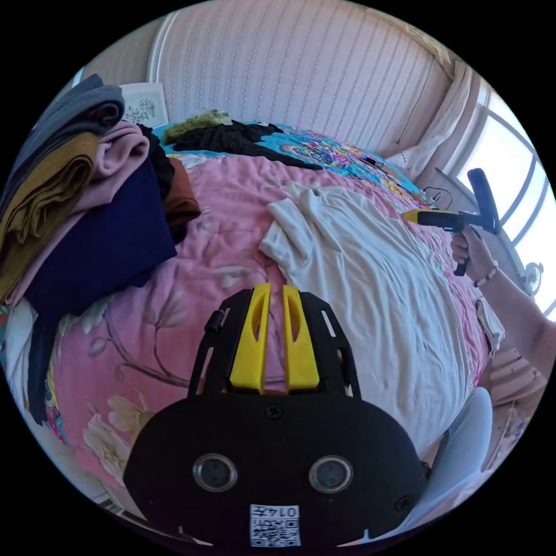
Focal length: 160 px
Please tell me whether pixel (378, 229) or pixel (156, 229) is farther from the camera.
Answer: pixel (378, 229)
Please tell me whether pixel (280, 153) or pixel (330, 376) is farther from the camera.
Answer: pixel (280, 153)
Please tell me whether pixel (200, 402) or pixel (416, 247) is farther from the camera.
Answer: pixel (416, 247)
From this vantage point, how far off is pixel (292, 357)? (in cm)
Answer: 7.0
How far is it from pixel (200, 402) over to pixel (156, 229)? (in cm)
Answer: 21.1
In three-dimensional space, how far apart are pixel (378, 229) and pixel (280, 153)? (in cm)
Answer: 50.0
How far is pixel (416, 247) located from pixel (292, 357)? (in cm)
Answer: 55.5
